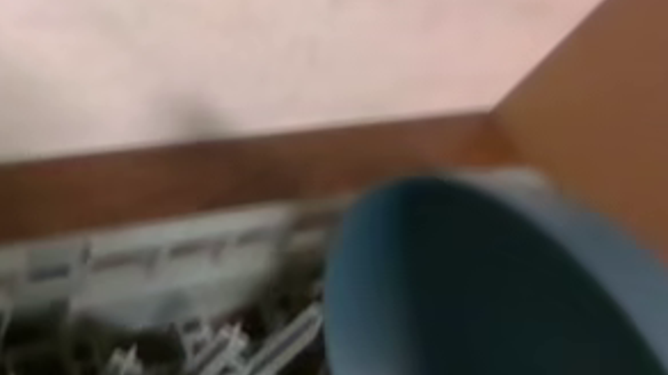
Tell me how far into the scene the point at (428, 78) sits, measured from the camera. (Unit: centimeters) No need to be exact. Maybe 62 cm.
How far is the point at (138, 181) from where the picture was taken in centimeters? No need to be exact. About 48 cm.
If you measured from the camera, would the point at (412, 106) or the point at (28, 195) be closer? The point at (28, 195), I think.
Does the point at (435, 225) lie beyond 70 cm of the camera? No
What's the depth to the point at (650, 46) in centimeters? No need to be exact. Depth: 62 cm.
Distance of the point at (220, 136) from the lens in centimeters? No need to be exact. About 53 cm from the camera.
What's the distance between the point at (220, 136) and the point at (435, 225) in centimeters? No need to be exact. 25 cm or so.
